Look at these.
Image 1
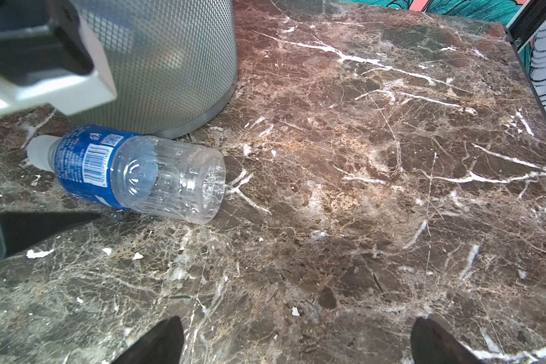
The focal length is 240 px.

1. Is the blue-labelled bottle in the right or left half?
Left.
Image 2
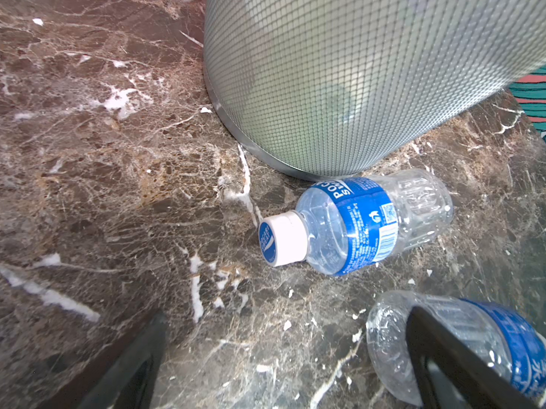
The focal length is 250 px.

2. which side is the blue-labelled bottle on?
Right.
